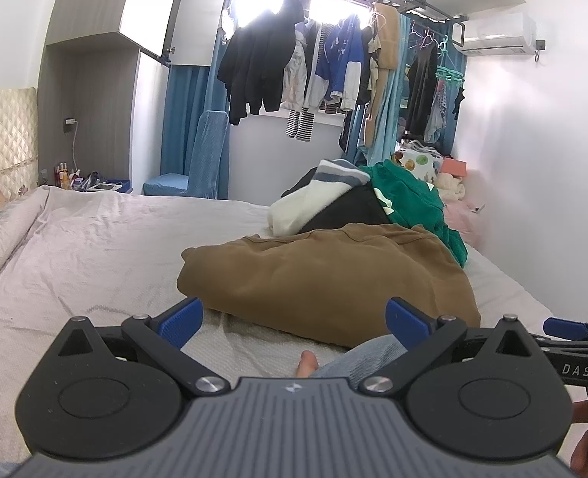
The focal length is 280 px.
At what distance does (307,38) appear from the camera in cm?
164.8

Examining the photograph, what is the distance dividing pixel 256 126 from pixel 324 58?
0.98 m

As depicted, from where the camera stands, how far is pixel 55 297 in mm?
445

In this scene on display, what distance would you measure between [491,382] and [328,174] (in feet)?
2.62

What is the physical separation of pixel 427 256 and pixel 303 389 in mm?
632

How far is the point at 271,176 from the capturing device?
2.69 meters

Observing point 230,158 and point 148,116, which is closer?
point 148,116

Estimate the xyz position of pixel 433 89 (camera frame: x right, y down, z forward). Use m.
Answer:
(0.945, -1.013, 1.577)

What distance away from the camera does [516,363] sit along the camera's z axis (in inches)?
2.23

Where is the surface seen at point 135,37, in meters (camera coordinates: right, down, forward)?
(-0.873, -1.101, 1.089)

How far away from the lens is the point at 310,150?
2.69 metres

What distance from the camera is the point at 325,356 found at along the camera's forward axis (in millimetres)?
455

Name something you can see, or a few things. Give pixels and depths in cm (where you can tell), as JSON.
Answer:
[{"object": "crumpled brown garment", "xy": [326, 276], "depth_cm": 48.8}, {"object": "padded headboard", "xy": [10, 134]}, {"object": "green garment", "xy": [413, 199], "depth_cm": 72.9}, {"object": "bed", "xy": [105, 253], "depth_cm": 65.1}, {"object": "rack", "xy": [402, 5], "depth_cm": 159.7}, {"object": "blue-covered chair", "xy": [200, 157], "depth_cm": 174.8}]

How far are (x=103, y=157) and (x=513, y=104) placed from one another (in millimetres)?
2843

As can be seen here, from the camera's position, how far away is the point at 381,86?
151.5 cm

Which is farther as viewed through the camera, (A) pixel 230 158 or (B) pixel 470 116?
(A) pixel 230 158

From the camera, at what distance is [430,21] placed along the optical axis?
6.936 feet

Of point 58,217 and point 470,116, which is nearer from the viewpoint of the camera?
point 58,217
